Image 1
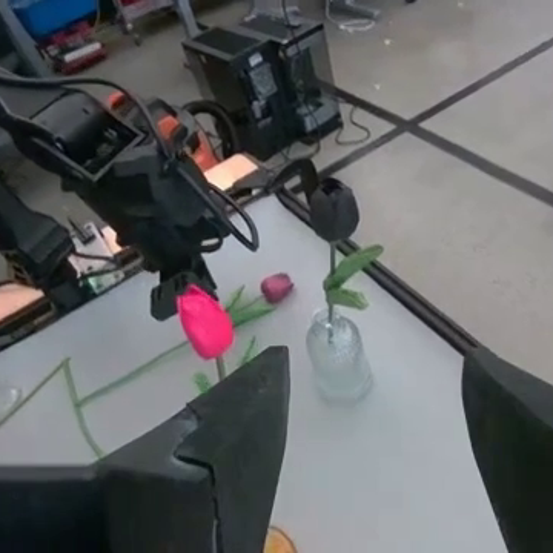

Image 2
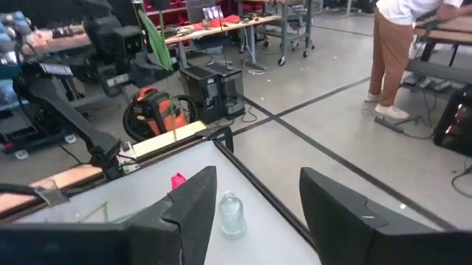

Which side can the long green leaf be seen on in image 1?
right
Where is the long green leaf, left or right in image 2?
left
